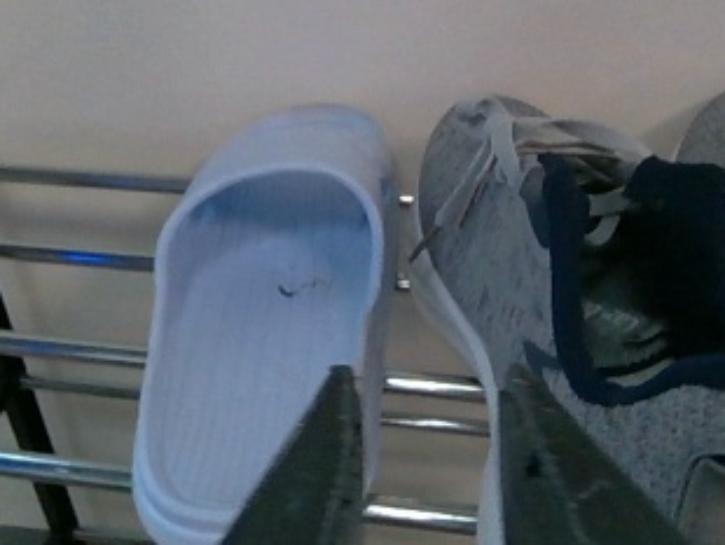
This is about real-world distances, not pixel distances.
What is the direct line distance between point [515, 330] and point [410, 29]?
About 8.6in

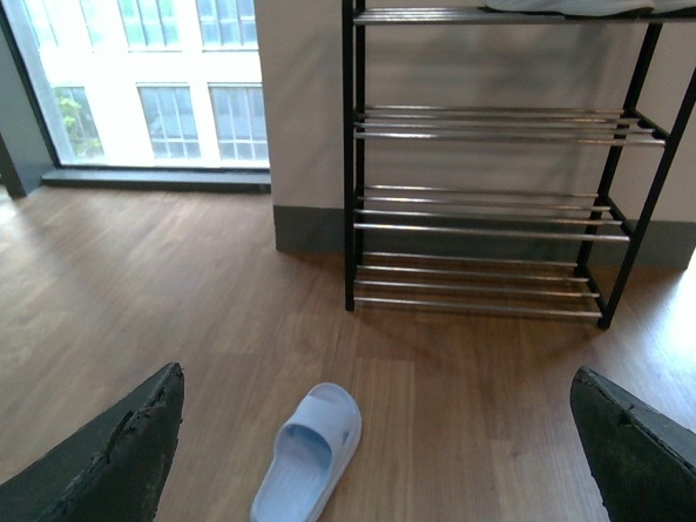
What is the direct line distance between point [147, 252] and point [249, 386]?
About 21.9in

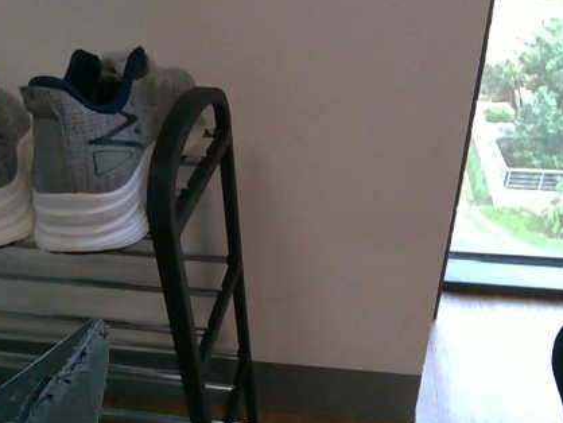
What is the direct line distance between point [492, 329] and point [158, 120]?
About 33.9in

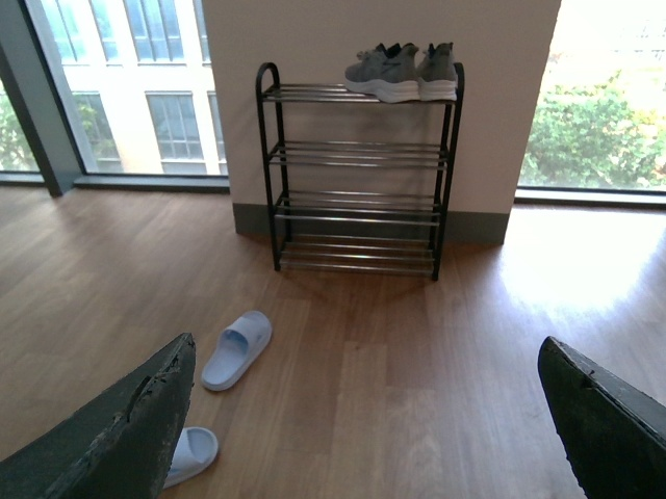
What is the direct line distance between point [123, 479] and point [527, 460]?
About 32.1in

